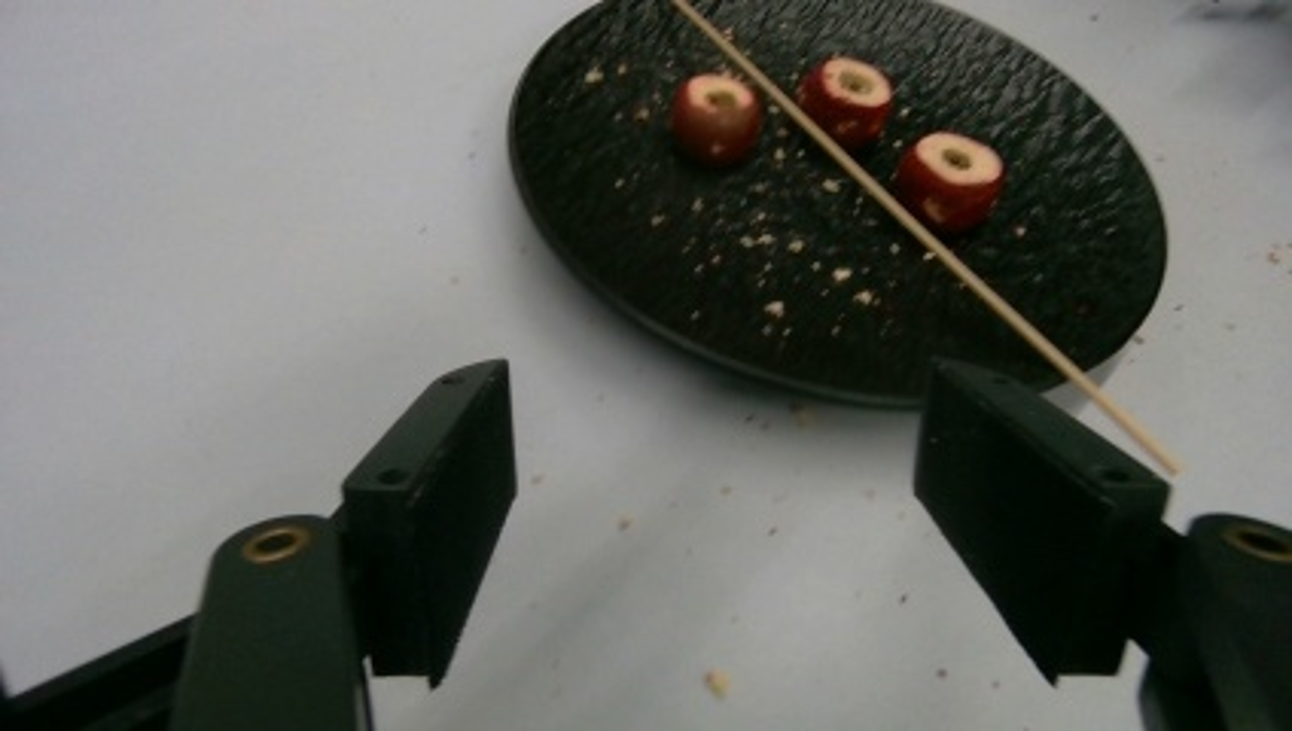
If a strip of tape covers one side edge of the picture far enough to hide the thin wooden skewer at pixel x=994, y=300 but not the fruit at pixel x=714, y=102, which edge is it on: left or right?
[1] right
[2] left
[1]
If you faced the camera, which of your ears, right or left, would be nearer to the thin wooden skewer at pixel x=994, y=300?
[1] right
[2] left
[2]
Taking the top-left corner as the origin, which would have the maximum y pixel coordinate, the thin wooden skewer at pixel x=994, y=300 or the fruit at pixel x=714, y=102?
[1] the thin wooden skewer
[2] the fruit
[1]
